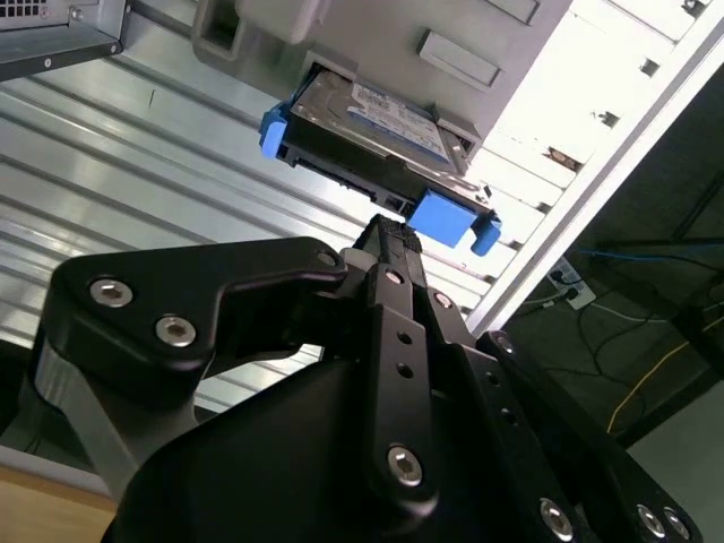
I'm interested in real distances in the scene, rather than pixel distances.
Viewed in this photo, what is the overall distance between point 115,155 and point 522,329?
1.358 m

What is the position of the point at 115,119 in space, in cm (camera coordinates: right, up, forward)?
(-19.0, 11.6, 34.5)

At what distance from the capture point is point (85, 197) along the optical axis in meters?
0.382

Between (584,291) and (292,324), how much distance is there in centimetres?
142.4

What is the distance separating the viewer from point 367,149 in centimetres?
19.3

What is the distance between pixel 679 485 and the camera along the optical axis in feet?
4.899

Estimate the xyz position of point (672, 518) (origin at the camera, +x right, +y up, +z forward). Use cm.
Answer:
(6.0, -4.8, 8.5)

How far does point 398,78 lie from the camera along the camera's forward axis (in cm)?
31.2

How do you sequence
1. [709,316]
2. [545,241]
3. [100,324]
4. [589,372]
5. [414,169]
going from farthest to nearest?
1. [589,372]
2. [709,316]
3. [545,241]
4. [414,169]
5. [100,324]

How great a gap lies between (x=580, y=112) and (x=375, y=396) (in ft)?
1.086

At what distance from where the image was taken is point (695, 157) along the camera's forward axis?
3.734ft

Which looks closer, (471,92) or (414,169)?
(414,169)

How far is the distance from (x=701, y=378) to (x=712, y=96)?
3.192 feet

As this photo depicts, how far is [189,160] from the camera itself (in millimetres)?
361

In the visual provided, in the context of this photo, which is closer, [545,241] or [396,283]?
[396,283]

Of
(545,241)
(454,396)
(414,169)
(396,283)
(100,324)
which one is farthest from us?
(545,241)

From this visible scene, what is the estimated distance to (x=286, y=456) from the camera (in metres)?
0.068

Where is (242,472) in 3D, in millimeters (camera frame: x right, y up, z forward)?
(-16, -28, 62)

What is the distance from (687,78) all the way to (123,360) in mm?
393

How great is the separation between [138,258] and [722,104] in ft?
4.610

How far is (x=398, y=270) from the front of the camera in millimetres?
131

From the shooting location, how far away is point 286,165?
14.21 inches

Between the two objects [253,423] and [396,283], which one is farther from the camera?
[396,283]
